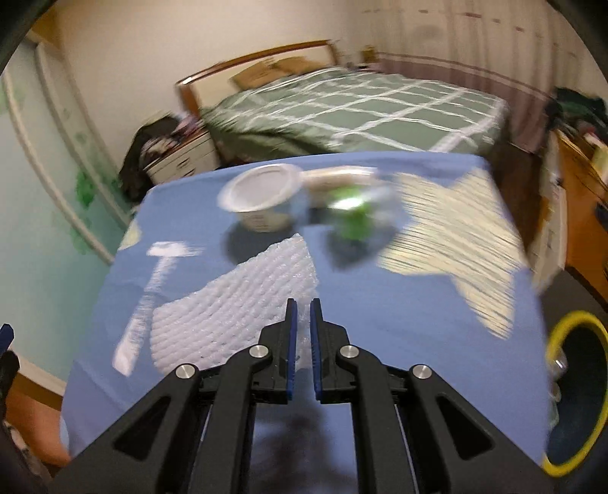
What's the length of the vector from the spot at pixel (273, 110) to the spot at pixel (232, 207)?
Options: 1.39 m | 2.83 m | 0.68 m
1.39 m
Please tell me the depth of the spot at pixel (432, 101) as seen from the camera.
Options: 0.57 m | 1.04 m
1.04 m
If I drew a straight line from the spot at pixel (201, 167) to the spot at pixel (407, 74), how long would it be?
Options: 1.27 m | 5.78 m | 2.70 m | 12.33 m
2.70 m
